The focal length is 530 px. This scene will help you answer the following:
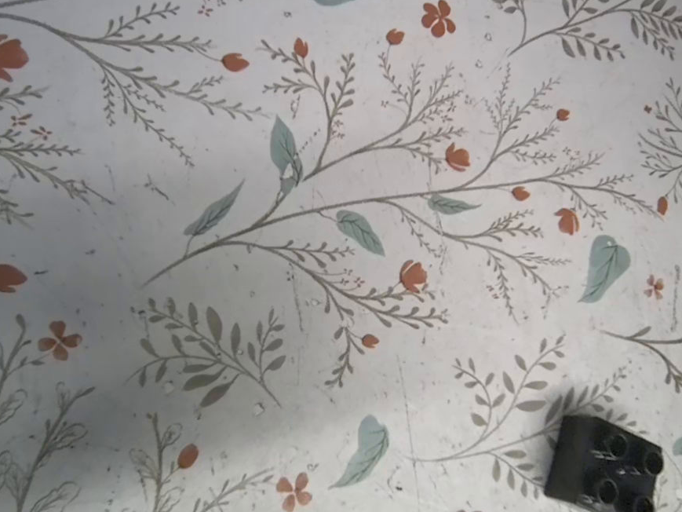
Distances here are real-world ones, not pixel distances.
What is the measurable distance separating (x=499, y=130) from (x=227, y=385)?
0.15m

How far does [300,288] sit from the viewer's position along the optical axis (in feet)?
0.65

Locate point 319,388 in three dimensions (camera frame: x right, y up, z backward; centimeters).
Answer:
(-0.8, -4.6, -19.0)

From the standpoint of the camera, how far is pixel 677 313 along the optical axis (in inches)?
9.27

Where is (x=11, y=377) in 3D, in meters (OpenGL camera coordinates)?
(-0.106, -0.037, -0.168)

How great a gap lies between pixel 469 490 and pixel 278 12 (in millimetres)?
192

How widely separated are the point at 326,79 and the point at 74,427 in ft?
0.50

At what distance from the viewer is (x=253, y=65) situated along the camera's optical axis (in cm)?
21.5

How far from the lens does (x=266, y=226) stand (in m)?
0.20

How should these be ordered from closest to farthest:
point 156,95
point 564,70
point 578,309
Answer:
1. point 156,95
2. point 578,309
3. point 564,70

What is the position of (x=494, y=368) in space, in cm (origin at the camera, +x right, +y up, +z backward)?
(6.1, -4.3, -20.8)

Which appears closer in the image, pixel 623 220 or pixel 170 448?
pixel 170 448

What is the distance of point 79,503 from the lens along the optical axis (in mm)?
163

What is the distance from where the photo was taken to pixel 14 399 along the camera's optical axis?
167 mm

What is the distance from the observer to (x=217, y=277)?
0.19m

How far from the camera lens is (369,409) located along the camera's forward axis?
0.631 ft

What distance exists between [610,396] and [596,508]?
0.162ft

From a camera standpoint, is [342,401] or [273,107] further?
[273,107]

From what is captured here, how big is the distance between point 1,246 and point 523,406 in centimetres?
19.8

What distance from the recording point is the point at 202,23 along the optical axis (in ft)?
0.70

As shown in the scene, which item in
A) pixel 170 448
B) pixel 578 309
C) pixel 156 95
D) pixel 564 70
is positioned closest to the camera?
pixel 170 448

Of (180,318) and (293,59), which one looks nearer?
(180,318)

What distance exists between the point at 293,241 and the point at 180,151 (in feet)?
0.17
